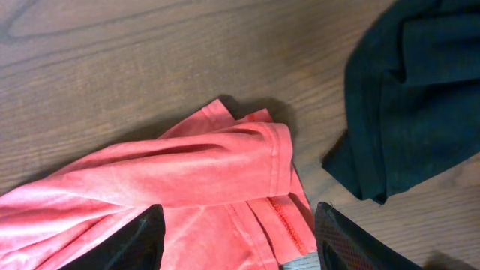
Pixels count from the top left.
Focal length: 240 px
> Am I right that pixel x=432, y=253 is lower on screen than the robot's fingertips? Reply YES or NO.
YES.
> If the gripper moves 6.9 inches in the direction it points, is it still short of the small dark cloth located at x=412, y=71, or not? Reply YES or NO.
NO
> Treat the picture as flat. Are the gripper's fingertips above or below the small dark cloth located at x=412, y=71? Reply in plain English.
In the picture, the gripper's fingertips are below the small dark cloth located at x=412, y=71.
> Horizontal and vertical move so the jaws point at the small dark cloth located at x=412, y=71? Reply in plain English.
Relative to where the gripper currently aims, the small dark cloth located at x=412, y=71 lies 5.1 inches to the right and 1.5 inches up.
